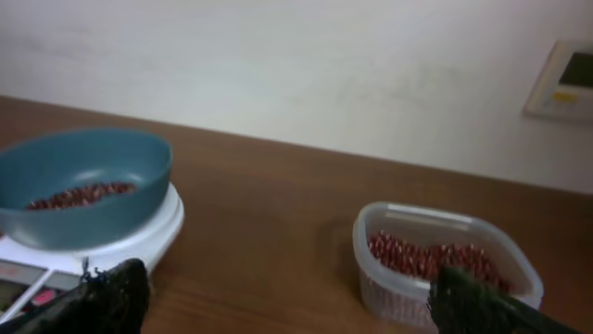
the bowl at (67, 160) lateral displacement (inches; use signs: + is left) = 10.5
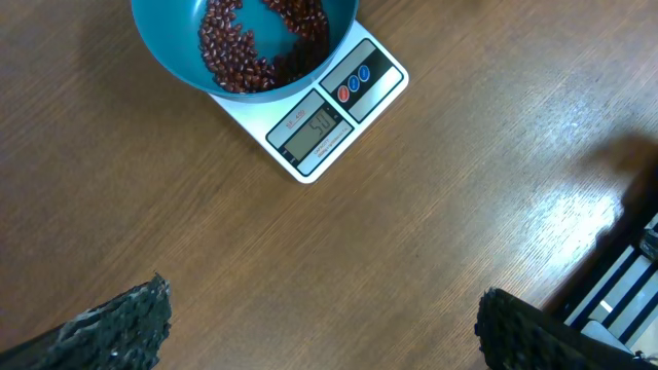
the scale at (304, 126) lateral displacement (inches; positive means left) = 0.9
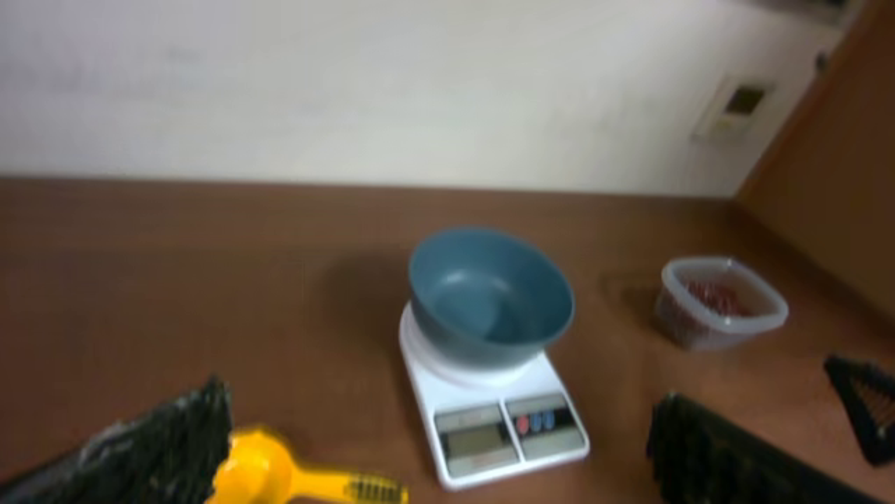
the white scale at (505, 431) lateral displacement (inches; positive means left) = -2.1
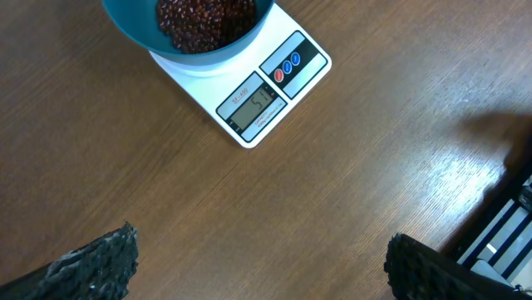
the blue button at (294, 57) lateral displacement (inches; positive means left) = -1.3
